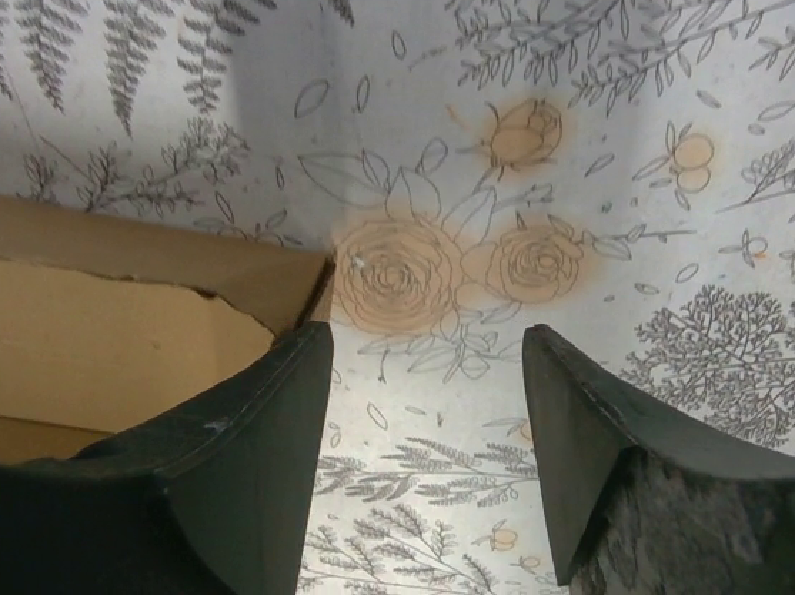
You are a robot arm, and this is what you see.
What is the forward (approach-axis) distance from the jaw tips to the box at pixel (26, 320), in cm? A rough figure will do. 3 centimetres
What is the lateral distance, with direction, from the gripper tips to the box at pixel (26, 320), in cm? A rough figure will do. Left: 13 centimetres
